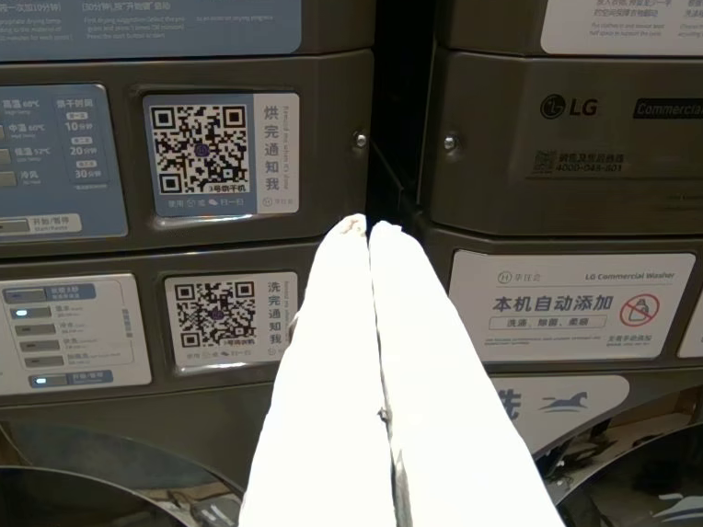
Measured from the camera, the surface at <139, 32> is 35.5 cm away.
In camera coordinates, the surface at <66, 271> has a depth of 41.9 cm.
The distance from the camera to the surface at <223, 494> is 57.4 cm.
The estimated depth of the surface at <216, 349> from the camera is 48.4 cm.
